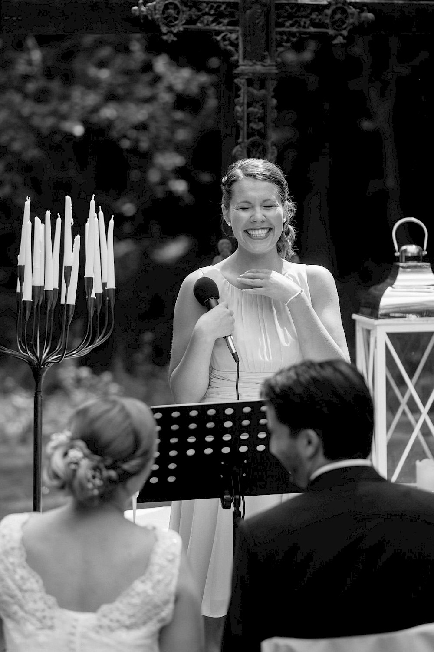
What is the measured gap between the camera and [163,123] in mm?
8398

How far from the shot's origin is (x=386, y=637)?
9.33ft

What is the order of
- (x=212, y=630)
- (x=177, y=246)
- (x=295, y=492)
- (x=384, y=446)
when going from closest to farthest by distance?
(x=295, y=492)
(x=212, y=630)
(x=384, y=446)
(x=177, y=246)

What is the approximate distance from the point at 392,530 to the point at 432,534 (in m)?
0.08

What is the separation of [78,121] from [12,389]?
1.49 metres

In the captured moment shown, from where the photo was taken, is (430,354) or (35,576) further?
(430,354)

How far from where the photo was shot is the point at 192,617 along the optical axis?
3.22m

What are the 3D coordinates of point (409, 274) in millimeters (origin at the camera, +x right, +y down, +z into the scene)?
(901, -238, 7398)

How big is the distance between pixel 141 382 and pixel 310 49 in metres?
2.02

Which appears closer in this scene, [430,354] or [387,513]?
[387,513]

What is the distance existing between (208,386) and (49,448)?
2.51 meters

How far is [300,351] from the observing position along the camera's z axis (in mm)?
5691

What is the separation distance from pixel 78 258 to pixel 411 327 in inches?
101

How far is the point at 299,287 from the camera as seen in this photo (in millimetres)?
5625

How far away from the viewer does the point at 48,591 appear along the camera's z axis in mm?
3125

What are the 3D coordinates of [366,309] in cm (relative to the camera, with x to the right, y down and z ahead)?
(72, -8, 765)

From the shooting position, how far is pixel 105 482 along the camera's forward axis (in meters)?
3.11

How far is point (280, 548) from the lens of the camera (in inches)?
115

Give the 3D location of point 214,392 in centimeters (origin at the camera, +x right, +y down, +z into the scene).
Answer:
(-1, 24, 564)

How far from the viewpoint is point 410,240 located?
341 inches

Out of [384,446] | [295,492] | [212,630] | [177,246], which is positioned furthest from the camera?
[177,246]

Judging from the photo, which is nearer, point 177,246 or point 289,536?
point 289,536

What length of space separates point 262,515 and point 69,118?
5.54 meters
